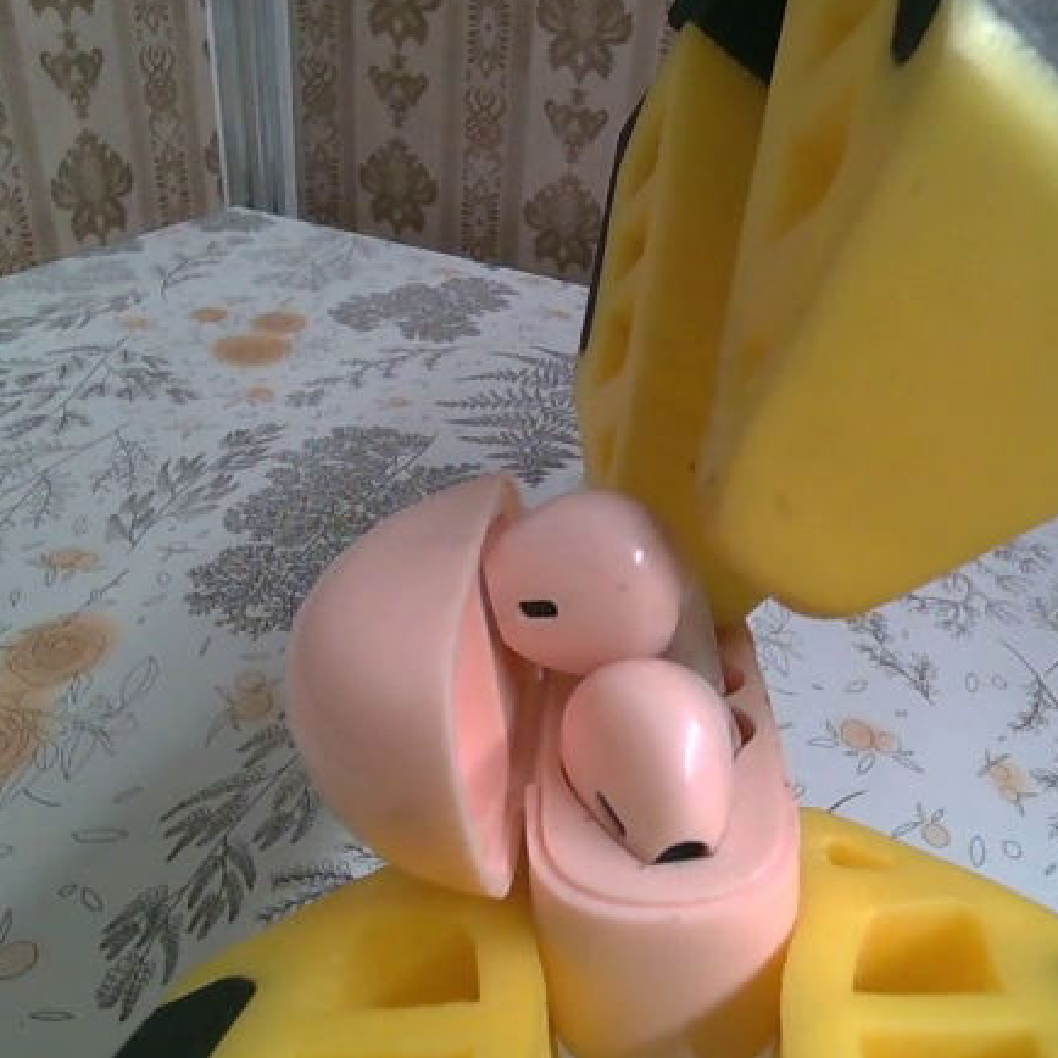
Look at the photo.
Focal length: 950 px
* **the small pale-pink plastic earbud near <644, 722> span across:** 0.5 inches
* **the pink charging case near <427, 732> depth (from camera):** 2.3 inches
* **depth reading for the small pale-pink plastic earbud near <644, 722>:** 2.6 inches
